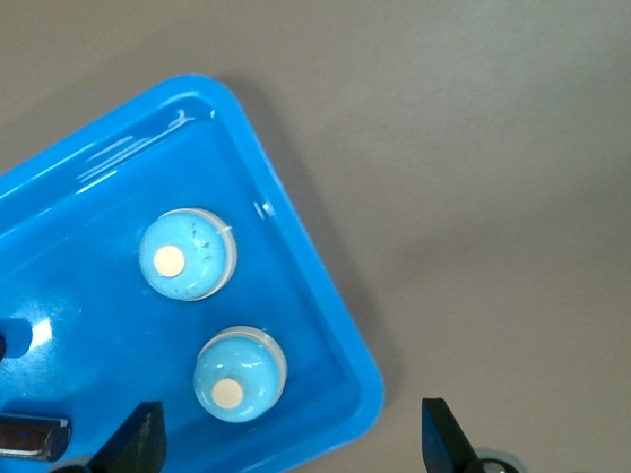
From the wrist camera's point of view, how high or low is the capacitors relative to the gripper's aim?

down 8.8 cm

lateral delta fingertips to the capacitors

left 20.2 cm

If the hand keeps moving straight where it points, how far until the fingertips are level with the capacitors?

13.3 cm

